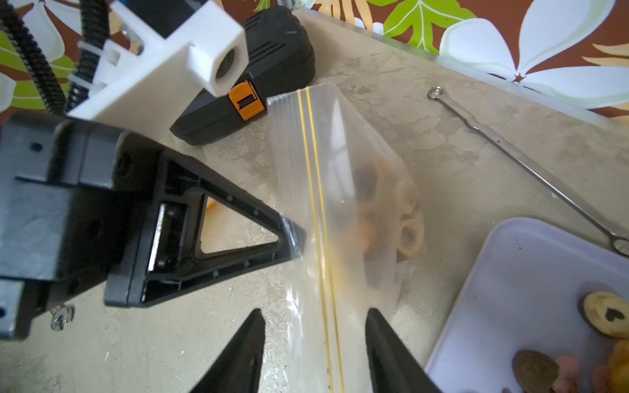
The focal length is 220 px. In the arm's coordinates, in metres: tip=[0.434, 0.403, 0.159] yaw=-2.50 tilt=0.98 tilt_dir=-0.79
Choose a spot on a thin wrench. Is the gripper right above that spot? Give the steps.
Thin wrench: at (490, 135)
Going straight down, the gripper lands at: (344, 323)
Offset right in the image ≈ 0.180 m
Offset up in the image ≈ 0.179 m
Image right, in the arm's axes = (cos(yaw), sin(yaw)) = (cos(-2.50), sin(-2.50)) = (-0.801, -0.598)
Image up, in the arm's axes = (-sin(yaw), cos(yaw)) = (0.598, -0.801)
Move = offset right × image right + offset up × image up = 0.180 × (-0.801, -0.598) + 0.179 × (0.598, -0.801) = (-0.037, -0.251) m
Goal = tip + move = (0.434, 0.403) + (-0.037, -0.251) = (0.397, 0.152) m
Length of the move = √((-0.037)² + (-0.251)²) = 0.254 m
Lined up (within 0.02 m)? 0.254 ≥ 0.02, so no
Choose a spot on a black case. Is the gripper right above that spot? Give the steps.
Black case: at (280, 68)
Going straight down, the gripper lands at: (344, 323)
Offset right in the image ≈ -0.066 m
Offset up in the image ≈ 0.298 m
Image right, in the arm's axes = (cos(yaw), sin(yaw)) = (cos(-2.50), sin(-2.50)) = (-0.801, -0.598)
Image up, in the arm's axes = (-sin(yaw), cos(yaw)) = (0.598, -0.801)
Move = offset right × image right + offset up × image up = -0.066 × (-0.801, -0.598) + 0.298 × (0.598, -0.801) = (0.231, -0.199) m
Goal = tip + move = (0.434, 0.403) + (0.231, -0.199) = (0.665, 0.204) m
Length of the move = √(0.231² + (-0.199)²) = 0.305 m
Lined up (within 0.02 m)? 0.305 ≥ 0.02, so no
